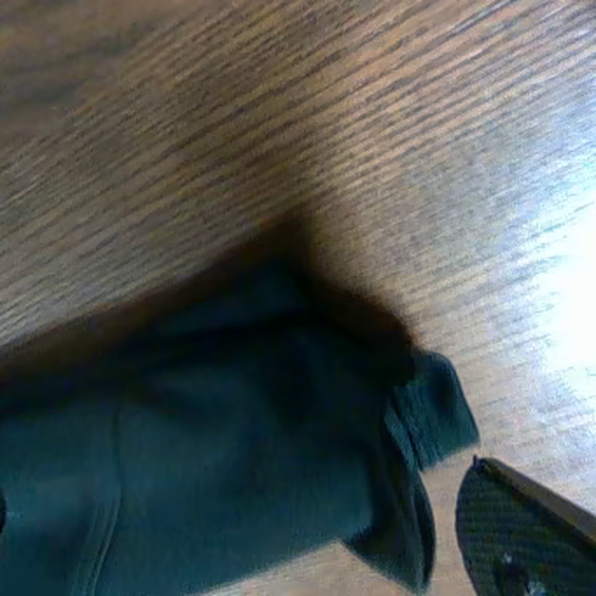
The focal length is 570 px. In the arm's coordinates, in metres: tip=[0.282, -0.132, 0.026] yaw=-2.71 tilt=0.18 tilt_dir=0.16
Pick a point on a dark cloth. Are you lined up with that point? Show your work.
Dark cloth: at (226, 448)
Spot straight below the gripper: (253, 381)
Gap right in the image ≈ -0.006 m
Gap up in the image ≈ -0.018 m
Image right, in the arm's axes = (cos(yaw), sin(yaw)) = (cos(-2.71), sin(-2.71)) = (-0.908, -0.418)
Image up, in the arm's axes = (-sin(yaw), cos(yaw)) = (0.418, -0.908)
Move = gap right · image right + gap up · image up = -0.006 · (-0.908, -0.418) + (-0.018) · (0.418, -0.908) = (-0.002, 0.019) m
Goal = tip + move = (0.282, -0.132) + (-0.002, 0.019) = (0.280, -0.113) m
Distance to move = √((-0.002)² + 0.019²) = 0.019 m
Lined up (within 0.02 m)? 0.019 < 0.02, so yes
